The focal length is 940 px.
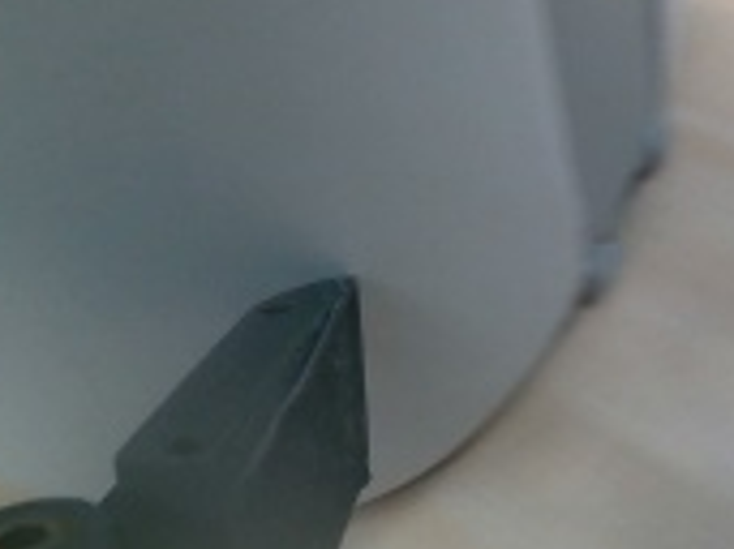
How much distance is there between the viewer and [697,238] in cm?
16.2

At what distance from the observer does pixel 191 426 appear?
0.076 m

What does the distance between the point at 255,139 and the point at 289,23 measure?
0.014 m

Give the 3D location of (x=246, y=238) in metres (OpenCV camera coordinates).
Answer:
(-0.012, -0.004, 0.105)

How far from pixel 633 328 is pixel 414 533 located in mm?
50

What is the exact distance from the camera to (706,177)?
0.169 metres

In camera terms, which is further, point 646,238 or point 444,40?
point 646,238

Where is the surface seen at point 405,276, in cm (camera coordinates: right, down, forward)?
(0.6, 0.0, 12.7)

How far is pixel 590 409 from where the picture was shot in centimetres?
15.0

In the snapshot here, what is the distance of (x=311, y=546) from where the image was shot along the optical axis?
0.269 feet

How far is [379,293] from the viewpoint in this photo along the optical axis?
127 millimetres

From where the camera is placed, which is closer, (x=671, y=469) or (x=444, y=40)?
(x=444, y=40)

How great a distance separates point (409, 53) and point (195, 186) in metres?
0.028

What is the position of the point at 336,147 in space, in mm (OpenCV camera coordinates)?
(-3, -15, 111)

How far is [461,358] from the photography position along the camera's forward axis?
0.463ft

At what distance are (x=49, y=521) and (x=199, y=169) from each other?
0.156 feet

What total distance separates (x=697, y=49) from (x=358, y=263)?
0.354 ft

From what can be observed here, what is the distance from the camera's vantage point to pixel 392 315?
130 millimetres

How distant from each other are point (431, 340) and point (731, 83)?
0.093m

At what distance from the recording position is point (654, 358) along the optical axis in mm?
151

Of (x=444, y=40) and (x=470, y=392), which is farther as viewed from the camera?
(x=470, y=392)
